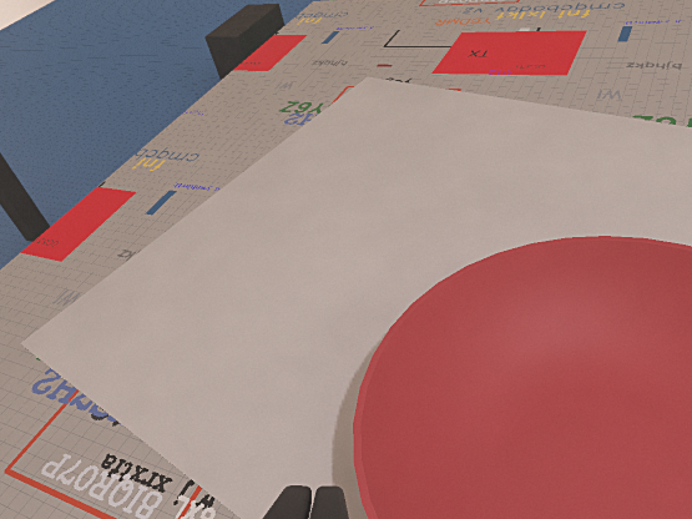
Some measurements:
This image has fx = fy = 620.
closer one (pixel (182, 250), the bowl at (624, 416)): the bowl at (624, 416)
pixel (182, 373) depth: 32.4 centimetres
pixel (119, 258) camera depth: 41.6 centimetres
estimated 3D distance, the bowl at (624, 416) to pixel (119, 258): 32.0 centimetres
pixel (488, 459) camera range: 24.6 centimetres
pixel (488, 459) ↔ pixel (430, 157) distance: 23.4 centimetres
greater camera distance (pixel (253, 146), pixel (430, 157)): pixel (253, 146)
